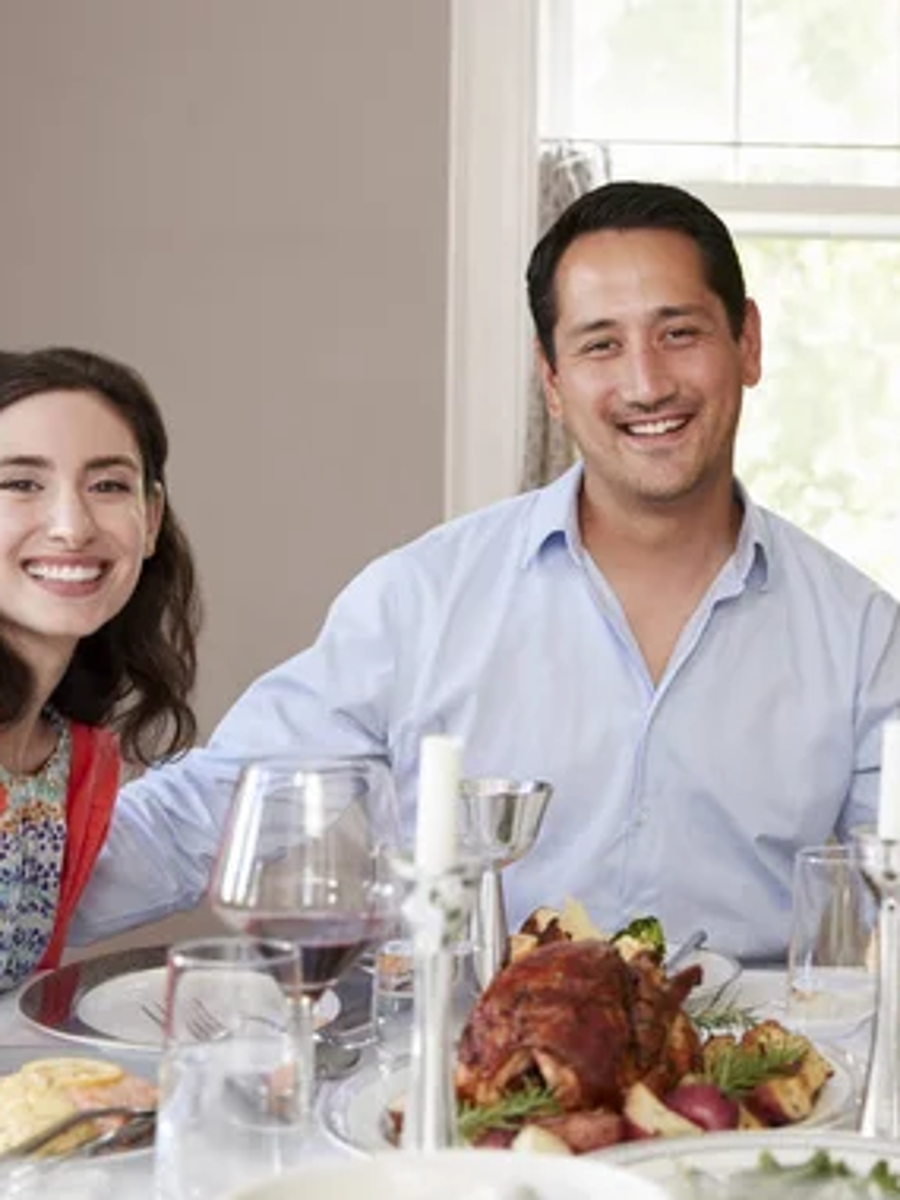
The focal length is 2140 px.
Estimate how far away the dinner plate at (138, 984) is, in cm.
175.0
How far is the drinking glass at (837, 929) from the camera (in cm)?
141.6
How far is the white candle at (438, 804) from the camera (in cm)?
113.6
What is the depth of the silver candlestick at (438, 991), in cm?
115.6
